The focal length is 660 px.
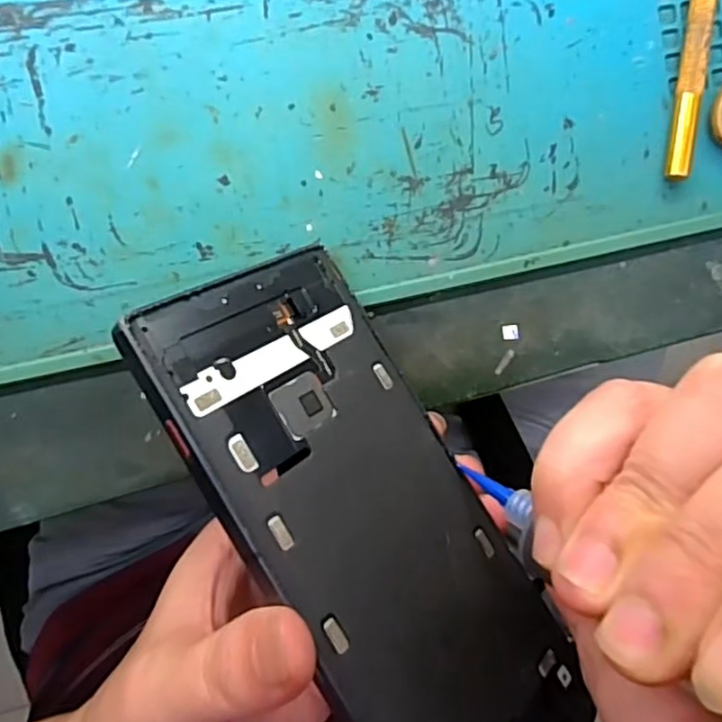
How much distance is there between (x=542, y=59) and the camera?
21.9 cm

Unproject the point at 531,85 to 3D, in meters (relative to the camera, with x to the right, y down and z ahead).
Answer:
(0.057, -0.093, 0.220)

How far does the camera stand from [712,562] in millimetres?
112

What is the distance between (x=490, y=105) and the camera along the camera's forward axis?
21.9 centimetres

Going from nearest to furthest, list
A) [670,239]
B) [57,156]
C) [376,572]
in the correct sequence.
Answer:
[376,572] < [57,156] < [670,239]

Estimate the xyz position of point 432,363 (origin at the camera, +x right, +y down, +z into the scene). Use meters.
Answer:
(0.025, 0.000, 0.231)

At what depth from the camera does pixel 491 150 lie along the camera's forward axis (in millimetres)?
222

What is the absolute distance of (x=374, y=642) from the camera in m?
0.170

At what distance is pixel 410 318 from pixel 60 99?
0.132 m

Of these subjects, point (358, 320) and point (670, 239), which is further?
point (670, 239)

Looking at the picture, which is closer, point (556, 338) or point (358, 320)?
point (358, 320)

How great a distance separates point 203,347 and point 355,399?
4.9 centimetres

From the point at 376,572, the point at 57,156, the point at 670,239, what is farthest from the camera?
the point at 670,239

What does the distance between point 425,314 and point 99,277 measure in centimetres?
10.9

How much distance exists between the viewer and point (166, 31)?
7.93 inches

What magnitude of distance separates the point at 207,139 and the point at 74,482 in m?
0.121

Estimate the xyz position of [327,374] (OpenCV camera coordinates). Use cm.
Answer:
(-1.0, 0.4, 19.4)

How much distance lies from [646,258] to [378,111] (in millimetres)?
109

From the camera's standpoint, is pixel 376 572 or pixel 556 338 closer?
pixel 376 572

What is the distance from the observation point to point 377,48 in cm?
21.1

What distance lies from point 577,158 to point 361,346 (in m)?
0.100

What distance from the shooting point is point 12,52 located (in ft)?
0.643

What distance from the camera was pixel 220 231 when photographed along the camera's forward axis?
0.212m
